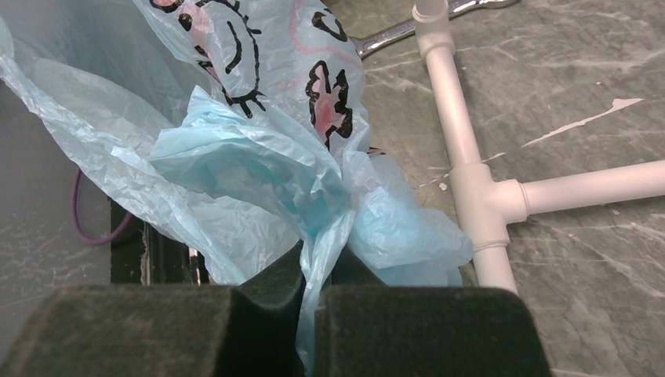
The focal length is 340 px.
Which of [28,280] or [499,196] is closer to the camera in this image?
[499,196]

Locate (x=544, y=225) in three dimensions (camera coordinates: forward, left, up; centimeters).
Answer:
(27.3, -16.7, -3.1)

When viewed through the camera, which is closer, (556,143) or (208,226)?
(208,226)

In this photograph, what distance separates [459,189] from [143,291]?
0.274 metres

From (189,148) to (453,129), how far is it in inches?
10.14

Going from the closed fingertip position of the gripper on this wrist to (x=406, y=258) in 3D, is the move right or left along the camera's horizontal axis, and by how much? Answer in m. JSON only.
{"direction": "right", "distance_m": 0.030}

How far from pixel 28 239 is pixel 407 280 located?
560 mm

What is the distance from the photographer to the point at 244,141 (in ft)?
0.279

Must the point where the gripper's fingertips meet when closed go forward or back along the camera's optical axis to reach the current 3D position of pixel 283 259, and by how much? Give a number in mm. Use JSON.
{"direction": "back", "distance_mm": 50}

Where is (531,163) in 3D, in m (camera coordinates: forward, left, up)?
(0.292, -0.167, 0.020)

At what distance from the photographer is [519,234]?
0.277 metres

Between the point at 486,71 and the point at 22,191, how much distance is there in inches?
25.61

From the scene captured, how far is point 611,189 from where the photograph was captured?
0.246m

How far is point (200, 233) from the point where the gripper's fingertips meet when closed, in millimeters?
57

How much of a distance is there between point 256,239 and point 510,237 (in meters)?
0.217

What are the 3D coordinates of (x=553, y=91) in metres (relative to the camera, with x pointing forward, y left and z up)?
(0.307, -0.195, 0.087)

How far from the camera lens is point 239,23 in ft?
0.452

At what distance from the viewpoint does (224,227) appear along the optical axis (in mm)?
159

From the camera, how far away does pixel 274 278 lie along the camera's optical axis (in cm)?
8.5

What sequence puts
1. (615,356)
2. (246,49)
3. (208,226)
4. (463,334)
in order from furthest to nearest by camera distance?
(615,356)
(208,226)
(246,49)
(463,334)

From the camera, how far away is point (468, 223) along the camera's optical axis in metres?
0.267

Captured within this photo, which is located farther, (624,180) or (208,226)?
(624,180)

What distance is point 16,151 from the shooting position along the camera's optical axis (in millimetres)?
539

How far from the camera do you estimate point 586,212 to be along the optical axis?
0.875ft

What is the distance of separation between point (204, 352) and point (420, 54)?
1.183ft

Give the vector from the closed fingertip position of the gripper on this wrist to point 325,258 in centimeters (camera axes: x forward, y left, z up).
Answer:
(-5.9, -0.2, 0.0)

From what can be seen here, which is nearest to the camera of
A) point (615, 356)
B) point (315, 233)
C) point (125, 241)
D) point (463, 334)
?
point (463, 334)
